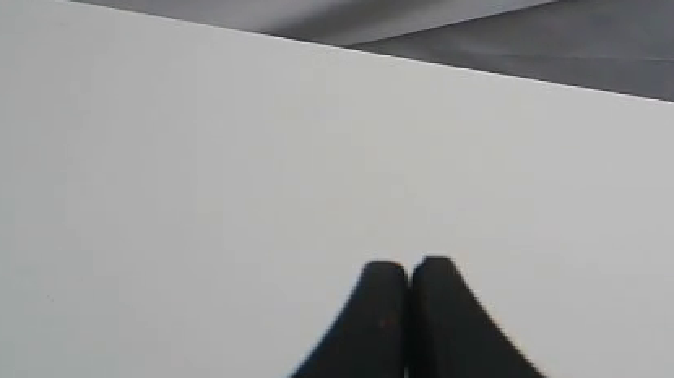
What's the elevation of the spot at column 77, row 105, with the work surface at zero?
0.0 cm
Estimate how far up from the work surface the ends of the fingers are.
19.7 cm
